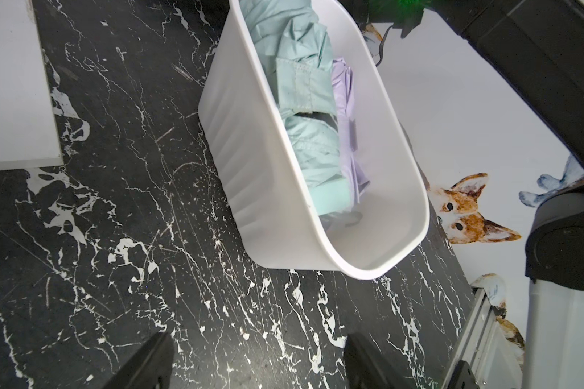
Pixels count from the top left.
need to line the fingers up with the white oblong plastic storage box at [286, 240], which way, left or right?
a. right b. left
a.
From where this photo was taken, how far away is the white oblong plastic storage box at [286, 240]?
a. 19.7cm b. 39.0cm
a.
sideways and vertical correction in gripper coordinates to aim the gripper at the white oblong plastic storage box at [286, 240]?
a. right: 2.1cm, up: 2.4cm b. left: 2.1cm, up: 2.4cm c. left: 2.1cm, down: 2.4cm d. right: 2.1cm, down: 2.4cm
d.
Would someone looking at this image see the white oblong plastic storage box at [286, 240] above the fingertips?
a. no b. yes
b.
